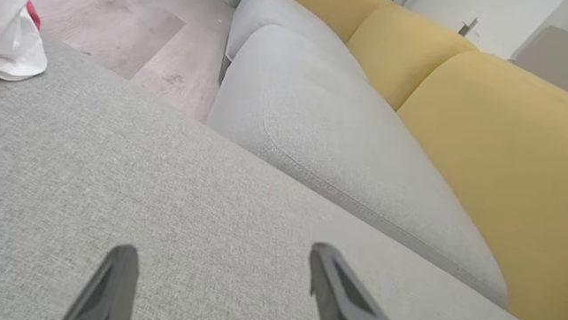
How far does the spot at pixel (239, 213) lie from the point of view of this shot?
The depth is 31.0 cm.

What is the distance between the camera and the spot at pixel (530, 223)?
91.5 cm from the camera.

What depth does the camera see the spot at pixel (280, 43) at?
Somewhere near 127.2 cm.

In terms of depth, which comes first from the camera: the spot at pixel (475, 25) or the spot at pixel (212, 135)?
It looks like the spot at pixel (212, 135) is nearer.

Depth reading at the spot at pixel (339, 100)?
Depth: 96.6 cm.

Give the depth of the spot at pixel (426, 54) relative to the camera.
Roughly 178.8 cm from the viewpoint.

Using depth, how far is the spot at pixel (280, 43) from the spot at pixel (475, 25)?
141.3 cm

Any idea how far the spot at pixel (212, 135) is from the spot at pixel (339, 100)?
Just about 57.6 cm.

